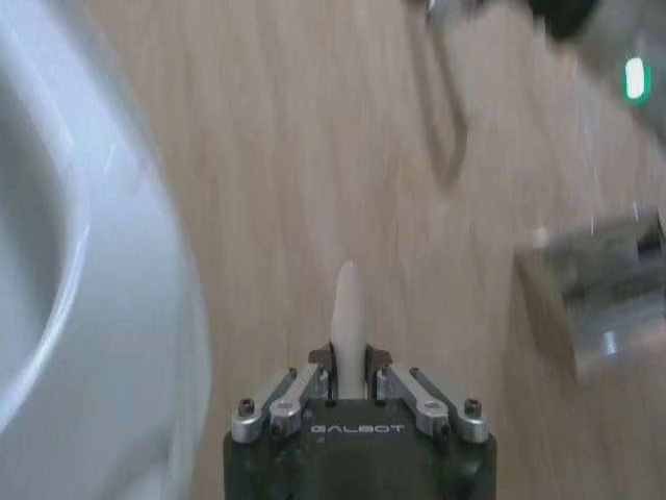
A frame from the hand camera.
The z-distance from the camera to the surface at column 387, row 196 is 547 millimetres.
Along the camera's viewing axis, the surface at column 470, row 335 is 520 millimetres out.
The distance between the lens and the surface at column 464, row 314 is 523 millimetres.
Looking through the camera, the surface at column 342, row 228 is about 563 millimetres away.
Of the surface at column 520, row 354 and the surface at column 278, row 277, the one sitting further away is the surface at column 278, row 277.
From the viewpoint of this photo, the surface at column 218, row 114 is 600 millimetres away.
